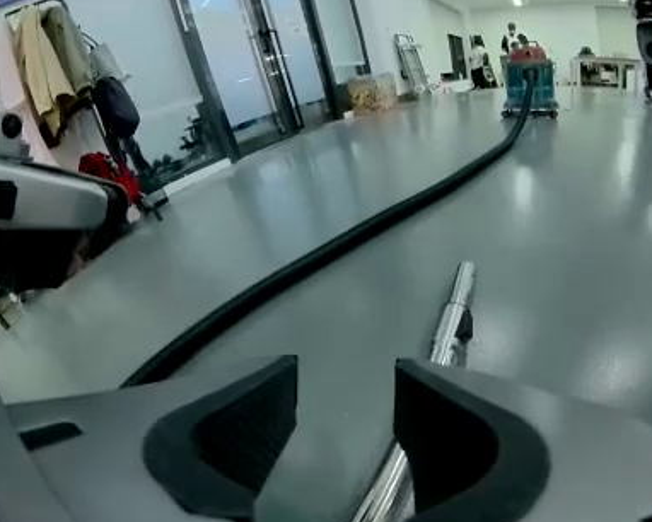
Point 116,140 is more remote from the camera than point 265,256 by 55 centimeters.
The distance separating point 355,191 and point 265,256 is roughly 40 centimeters.
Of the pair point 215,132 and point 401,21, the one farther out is point 401,21.
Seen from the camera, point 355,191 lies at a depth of 86 centimeters.
